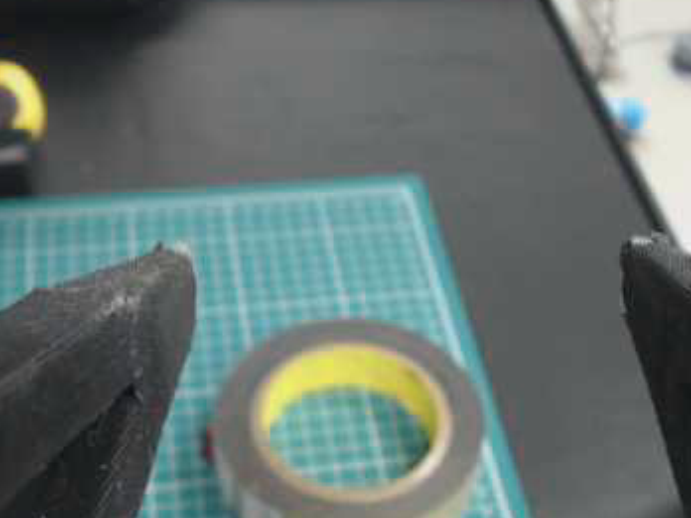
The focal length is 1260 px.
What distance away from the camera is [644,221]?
27.39 inches

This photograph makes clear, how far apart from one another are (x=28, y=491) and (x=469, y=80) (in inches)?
26.04

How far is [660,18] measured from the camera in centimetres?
226.0

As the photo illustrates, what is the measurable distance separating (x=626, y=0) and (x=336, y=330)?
1.856m

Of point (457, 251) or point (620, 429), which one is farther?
point (457, 251)

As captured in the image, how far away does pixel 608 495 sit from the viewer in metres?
0.563

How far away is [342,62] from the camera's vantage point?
778mm

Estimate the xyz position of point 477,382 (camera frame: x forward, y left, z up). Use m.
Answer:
(0.603, -0.063, -0.059)

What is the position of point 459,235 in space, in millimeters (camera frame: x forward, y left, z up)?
(677, -61, 13)

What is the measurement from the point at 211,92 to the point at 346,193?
0.375ft

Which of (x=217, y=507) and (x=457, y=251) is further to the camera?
(x=457, y=251)

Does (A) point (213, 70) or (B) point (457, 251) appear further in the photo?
(A) point (213, 70)

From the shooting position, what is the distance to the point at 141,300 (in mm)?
141

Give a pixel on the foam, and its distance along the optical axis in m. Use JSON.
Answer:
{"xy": [346, 511], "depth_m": 0.517}

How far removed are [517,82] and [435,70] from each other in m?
0.051

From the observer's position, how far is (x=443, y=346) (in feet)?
2.023

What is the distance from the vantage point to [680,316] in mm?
138

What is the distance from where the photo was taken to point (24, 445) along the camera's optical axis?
0.363ft
